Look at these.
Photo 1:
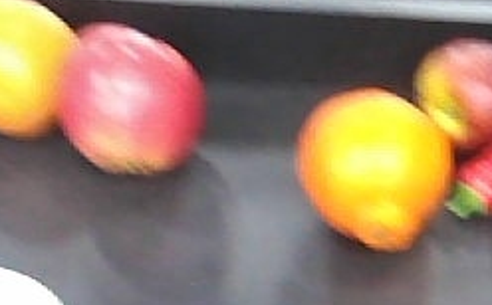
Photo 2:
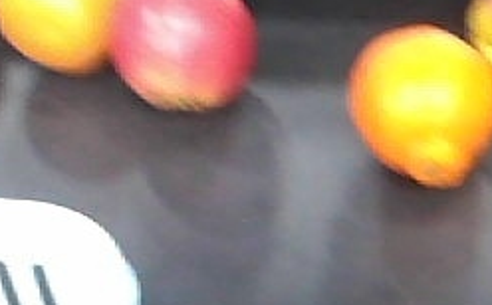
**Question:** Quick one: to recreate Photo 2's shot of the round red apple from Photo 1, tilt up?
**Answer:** no

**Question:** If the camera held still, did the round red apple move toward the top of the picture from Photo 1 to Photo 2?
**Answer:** yes

